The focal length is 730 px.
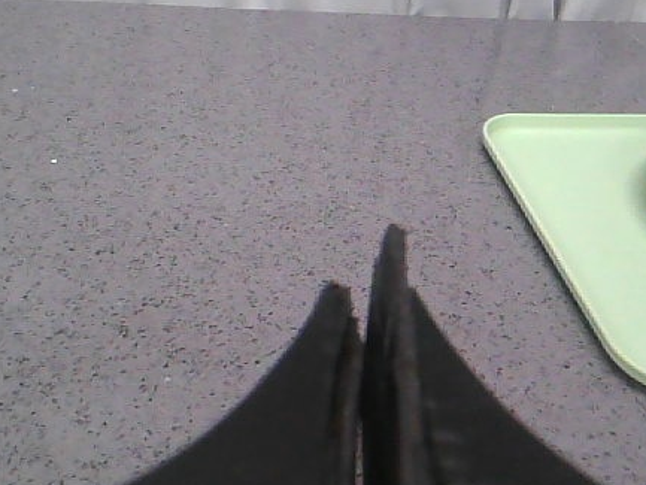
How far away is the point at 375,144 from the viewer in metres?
0.52

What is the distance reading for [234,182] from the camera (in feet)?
1.54

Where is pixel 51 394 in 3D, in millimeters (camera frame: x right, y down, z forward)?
(-116, 64, 334)

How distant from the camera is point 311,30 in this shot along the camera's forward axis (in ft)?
2.23

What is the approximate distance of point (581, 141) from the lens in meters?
0.54

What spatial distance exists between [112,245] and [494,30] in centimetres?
47.4

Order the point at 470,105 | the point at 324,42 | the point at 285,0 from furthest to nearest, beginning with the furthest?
the point at 285,0 → the point at 324,42 → the point at 470,105

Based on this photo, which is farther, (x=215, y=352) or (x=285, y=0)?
(x=285, y=0)

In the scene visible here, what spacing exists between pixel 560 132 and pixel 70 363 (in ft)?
1.27

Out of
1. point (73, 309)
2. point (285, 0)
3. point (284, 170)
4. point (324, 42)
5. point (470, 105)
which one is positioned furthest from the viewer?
point (285, 0)

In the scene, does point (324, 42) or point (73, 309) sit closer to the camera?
point (73, 309)

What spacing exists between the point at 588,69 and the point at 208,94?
35.4 cm

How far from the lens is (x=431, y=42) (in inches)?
26.86

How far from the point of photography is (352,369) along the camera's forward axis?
0.353 ft

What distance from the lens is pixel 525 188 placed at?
484 mm

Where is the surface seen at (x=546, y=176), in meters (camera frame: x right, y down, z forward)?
(0.156, -0.045, 0.498)

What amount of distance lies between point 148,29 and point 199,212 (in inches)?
11.16

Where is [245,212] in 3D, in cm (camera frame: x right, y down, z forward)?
(-4.7, -1.8, 44.5)

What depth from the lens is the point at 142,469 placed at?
308 mm

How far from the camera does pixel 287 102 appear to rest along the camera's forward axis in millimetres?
562

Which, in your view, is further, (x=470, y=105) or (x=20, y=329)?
(x=470, y=105)

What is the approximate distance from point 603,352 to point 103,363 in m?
0.24
